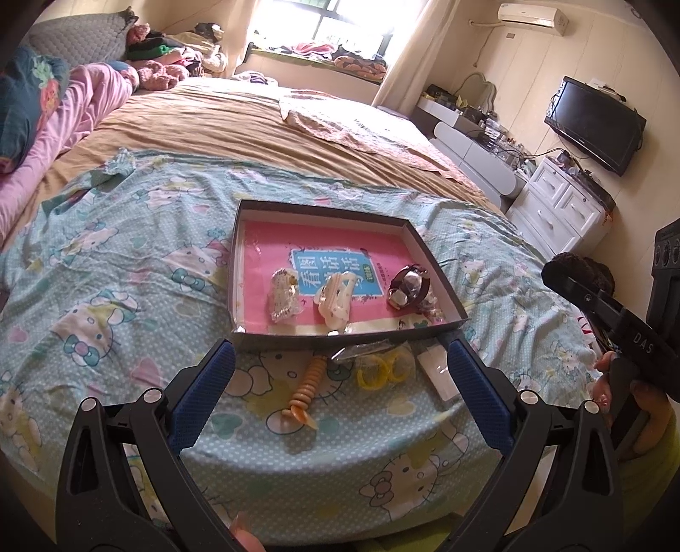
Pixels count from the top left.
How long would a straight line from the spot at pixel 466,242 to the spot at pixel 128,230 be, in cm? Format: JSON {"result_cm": 66.4}
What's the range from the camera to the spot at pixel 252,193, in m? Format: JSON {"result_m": 0.443}
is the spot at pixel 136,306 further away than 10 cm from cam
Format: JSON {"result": true}
